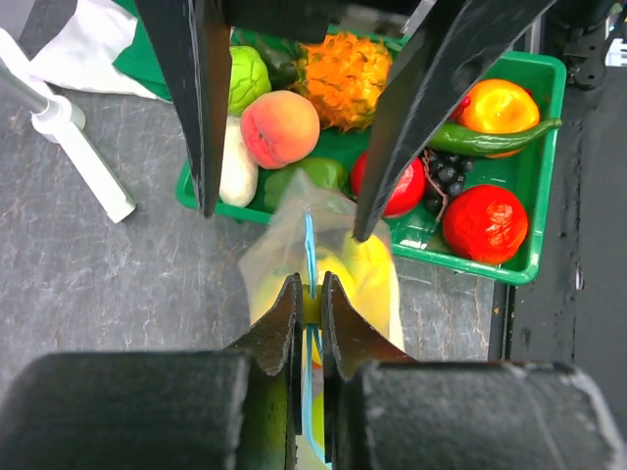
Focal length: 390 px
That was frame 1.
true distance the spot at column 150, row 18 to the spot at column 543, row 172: 0.377 meters
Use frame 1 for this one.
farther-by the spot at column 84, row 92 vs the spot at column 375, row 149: 0.378 meters
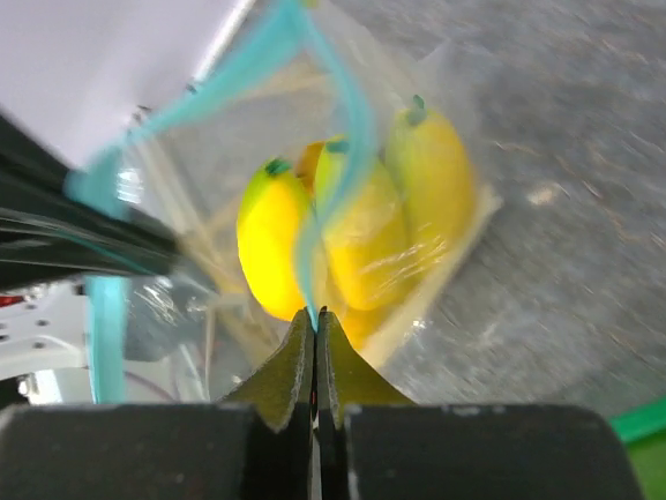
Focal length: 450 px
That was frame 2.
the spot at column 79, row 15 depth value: 0.492 meters
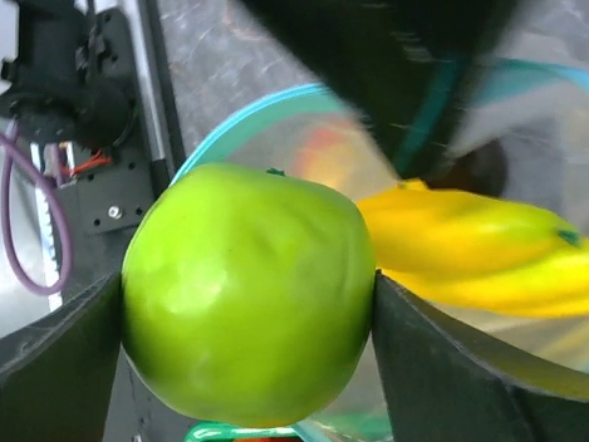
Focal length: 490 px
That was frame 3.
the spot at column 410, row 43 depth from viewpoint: 0.106 meters
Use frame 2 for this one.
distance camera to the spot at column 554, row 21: 0.316 meters
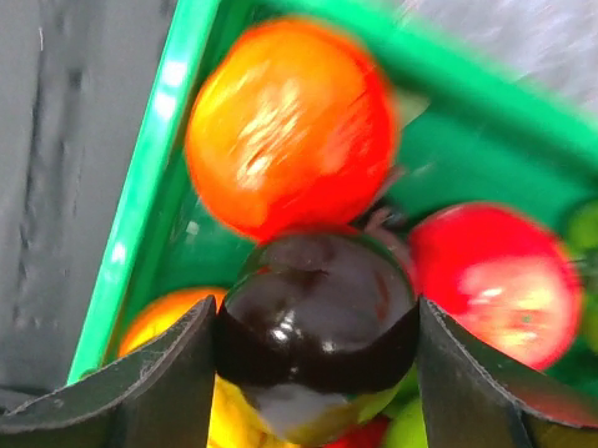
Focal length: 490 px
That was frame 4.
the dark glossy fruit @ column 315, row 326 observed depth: 0.123 meters
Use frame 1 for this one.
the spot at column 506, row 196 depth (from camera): 0.367 meters
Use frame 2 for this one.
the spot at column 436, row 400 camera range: 0.360 meters
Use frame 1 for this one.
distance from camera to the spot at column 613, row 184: 0.420 meters
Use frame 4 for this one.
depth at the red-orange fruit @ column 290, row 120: 0.155 meters
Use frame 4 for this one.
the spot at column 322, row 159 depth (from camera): 0.159 meters
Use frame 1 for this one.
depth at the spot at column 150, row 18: 0.103 meters
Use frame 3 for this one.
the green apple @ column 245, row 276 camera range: 0.119 meters
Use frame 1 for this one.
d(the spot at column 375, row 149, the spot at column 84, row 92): 0.542 meters
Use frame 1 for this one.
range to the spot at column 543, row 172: 0.372 meters
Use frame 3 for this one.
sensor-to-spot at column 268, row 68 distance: 0.406 meters
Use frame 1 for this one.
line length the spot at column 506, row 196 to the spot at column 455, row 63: 0.295 meters
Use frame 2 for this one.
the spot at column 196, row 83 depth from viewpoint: 0.595 meters
